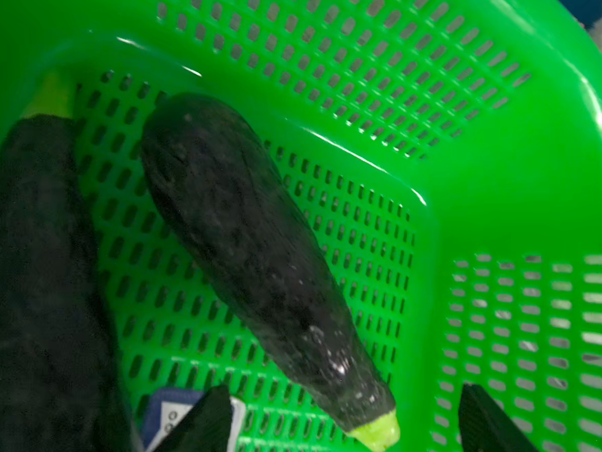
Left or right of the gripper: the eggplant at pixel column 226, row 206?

left

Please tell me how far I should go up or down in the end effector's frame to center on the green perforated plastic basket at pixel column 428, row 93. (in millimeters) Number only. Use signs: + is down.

-63

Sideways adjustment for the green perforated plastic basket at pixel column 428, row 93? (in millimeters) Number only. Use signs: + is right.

32

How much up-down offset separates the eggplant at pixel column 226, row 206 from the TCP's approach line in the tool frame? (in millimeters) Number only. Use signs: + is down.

-39

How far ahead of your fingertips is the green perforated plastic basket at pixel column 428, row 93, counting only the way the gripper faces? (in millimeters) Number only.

86

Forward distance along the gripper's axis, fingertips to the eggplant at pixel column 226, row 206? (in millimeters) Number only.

34

